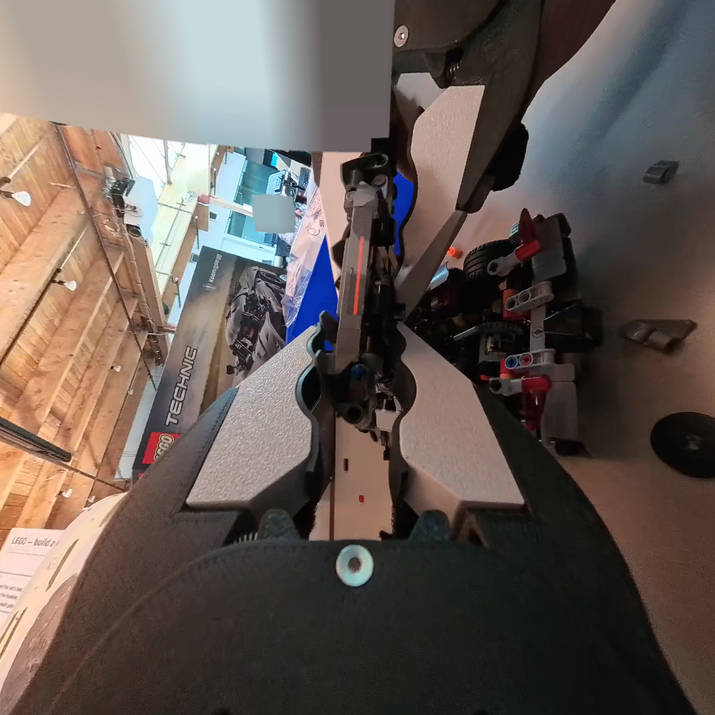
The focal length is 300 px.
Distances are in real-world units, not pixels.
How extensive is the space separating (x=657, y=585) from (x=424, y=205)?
7.00 inches

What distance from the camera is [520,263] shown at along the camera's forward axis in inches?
6.04

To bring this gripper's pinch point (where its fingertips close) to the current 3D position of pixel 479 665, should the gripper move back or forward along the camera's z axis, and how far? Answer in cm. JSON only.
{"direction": "back", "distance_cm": 11.2}

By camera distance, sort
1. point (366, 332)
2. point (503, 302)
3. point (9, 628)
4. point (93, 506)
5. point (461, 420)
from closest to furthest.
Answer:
point (461, 420) < point (366, 332) < point (503, 302) < point (9, 628) < point (93, 506)

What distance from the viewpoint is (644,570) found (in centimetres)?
12.1

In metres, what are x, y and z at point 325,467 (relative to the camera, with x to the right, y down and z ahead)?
(-0.050, 0.169, 0.462)

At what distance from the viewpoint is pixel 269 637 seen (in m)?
0.042

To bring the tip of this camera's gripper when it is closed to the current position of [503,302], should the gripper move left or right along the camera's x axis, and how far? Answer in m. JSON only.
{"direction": "right", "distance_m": 0.081}

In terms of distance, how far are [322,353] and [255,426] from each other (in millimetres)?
34

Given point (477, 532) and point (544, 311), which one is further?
point (544, 311)

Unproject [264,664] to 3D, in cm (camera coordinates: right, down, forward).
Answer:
(-1.2, 4.1, 4.0)

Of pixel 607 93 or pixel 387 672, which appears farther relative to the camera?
pixel 607 93

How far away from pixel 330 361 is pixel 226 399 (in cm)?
3.5

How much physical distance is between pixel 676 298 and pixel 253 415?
0.573 ft

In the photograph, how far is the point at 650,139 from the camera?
5.79 inches

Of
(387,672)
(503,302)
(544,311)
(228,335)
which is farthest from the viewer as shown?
(228,335)

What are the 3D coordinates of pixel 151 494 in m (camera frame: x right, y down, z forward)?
(-0.044, 0.029, 0.064)

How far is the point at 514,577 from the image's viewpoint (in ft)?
0.156

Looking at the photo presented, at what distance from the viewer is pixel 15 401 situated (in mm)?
3461

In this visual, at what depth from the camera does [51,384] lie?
3.710m

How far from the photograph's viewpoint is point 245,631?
4.2 centimetres

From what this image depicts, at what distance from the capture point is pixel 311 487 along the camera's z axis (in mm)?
73

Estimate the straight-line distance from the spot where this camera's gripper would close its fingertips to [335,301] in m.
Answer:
0.263

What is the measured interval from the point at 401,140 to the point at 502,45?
5.6cm

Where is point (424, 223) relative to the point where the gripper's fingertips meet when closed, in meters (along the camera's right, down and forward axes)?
(0.029, -0.043, -0.019)

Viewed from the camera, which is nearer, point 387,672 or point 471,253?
point 387,672
